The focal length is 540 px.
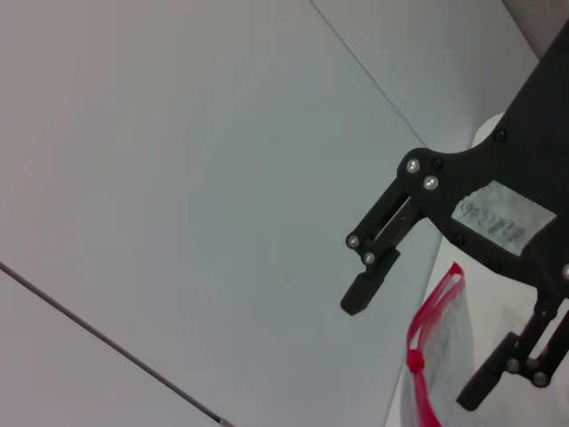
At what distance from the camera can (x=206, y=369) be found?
1.301ft

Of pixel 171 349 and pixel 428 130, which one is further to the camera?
pixel 428 130

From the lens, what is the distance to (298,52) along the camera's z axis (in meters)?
0.530

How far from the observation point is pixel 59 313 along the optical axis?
1.102ft

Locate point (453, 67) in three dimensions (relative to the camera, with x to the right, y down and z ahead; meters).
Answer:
(0.222, -0.189, 0.692)

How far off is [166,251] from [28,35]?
170mm

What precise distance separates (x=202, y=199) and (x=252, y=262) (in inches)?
2.65

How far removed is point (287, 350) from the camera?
0.450 m

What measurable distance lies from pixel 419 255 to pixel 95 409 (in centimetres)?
38.0

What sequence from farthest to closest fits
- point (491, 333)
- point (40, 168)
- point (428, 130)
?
point (428, 130) → point (491, 333) → point (40, 168)

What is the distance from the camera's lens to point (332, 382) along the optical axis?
0.477 metres

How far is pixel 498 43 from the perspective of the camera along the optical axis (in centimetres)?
77.5

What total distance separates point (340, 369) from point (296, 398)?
0.193 ft

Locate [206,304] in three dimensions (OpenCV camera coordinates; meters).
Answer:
(-0.054, 0.067, 0.407)

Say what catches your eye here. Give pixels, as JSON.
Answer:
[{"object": "zipper", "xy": [419, 364]}]

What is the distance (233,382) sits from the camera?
409 mm

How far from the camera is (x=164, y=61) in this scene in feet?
1.392

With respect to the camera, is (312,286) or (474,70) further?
(474,70)
